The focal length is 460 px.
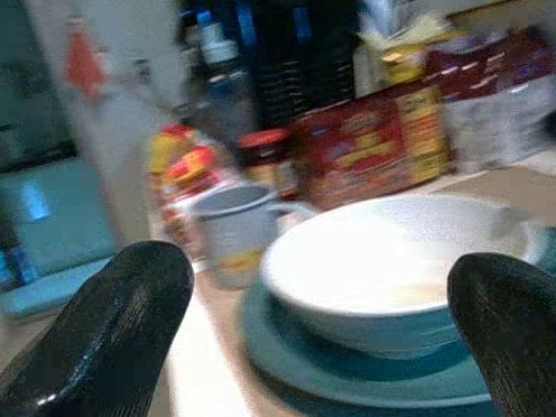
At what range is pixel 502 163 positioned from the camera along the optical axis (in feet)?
1.921

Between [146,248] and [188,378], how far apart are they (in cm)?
24.9

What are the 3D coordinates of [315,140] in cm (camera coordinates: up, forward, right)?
(8.0, 54.4, 4.4)

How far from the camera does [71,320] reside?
0.222 feet

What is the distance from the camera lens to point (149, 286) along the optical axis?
0.261ft

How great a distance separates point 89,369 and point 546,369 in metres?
0.068

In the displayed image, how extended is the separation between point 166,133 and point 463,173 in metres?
0.376

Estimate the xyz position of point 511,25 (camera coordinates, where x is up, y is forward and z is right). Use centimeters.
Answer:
(25.4, 63.6, 32.4)

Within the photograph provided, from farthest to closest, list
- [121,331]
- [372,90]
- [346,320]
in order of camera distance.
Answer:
[372,90] > [346,320] > [121,331]

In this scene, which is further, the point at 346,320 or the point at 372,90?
the point at 372,90

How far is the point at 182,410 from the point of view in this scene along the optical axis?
0.923ft

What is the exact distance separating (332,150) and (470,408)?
1.178 ft

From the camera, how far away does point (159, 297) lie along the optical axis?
83 millimetres

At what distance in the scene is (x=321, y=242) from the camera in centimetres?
33.2

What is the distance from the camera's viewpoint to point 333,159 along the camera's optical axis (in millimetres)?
547

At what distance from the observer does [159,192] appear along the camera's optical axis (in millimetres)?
513

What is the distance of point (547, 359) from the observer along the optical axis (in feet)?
0.228

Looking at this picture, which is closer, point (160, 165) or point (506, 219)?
point (506, 219)

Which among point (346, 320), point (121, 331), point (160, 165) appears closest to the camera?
point (121, 331)

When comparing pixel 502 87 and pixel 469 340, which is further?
pixel 502 87

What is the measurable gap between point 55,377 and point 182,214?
44.0cm

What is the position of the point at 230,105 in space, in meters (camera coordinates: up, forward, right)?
(0.134, 0.607, -0.063)

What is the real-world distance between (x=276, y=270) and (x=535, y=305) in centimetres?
21.7
